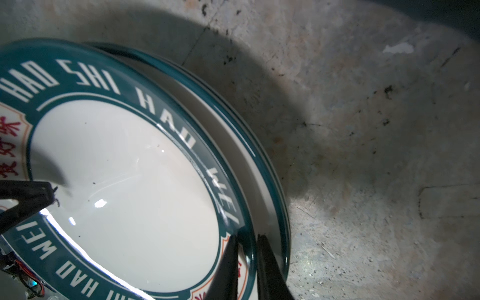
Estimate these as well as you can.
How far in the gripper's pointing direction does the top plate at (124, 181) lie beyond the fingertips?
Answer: 0.033 m
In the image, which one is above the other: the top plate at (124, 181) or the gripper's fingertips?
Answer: the top plate at (124, 181)
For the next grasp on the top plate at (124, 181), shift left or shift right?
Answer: left
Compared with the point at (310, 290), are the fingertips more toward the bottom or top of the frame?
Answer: top
